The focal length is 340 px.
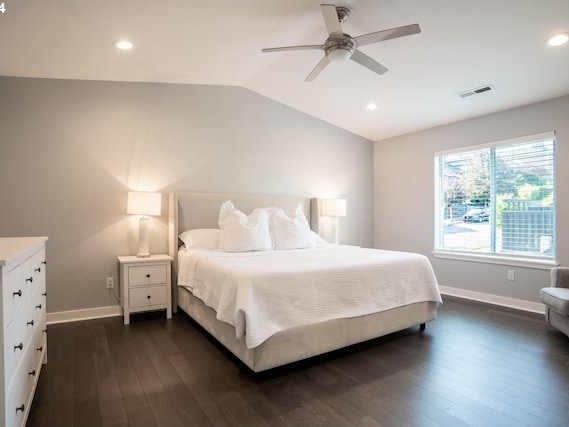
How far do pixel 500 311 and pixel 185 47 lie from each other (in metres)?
4.39

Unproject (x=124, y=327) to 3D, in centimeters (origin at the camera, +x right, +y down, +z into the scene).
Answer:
(-160, 114, 335)

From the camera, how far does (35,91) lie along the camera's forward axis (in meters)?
3.36

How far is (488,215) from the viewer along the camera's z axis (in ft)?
14.4

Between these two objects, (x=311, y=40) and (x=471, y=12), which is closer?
(x=471, y=12)

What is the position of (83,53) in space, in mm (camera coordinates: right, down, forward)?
(-1820, -1448, 3028)

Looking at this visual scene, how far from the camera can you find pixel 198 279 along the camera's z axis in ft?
9.83

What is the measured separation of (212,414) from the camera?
6.12 feet

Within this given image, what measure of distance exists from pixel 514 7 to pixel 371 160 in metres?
3.40

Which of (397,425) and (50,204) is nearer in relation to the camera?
(397,425)

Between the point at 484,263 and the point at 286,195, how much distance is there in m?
2.72

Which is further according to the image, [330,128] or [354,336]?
[330,128]

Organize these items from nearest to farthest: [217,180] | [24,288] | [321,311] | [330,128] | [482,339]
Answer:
[24,288] → [321,311] → [482,339] → [217,180] → [330,128]

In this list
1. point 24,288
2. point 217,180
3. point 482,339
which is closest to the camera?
point 24,288

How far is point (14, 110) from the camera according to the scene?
10.7ft

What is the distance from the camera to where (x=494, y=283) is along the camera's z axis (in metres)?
4.24

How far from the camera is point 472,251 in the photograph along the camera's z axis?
4550mm

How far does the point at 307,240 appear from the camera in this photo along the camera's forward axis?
4.00m

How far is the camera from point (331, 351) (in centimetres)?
264

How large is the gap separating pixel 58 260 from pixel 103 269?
1.42ft

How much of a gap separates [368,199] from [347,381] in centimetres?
393

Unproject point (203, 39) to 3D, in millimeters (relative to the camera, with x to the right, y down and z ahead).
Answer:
(-737, -1581, 3055)

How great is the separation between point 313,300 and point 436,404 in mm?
940
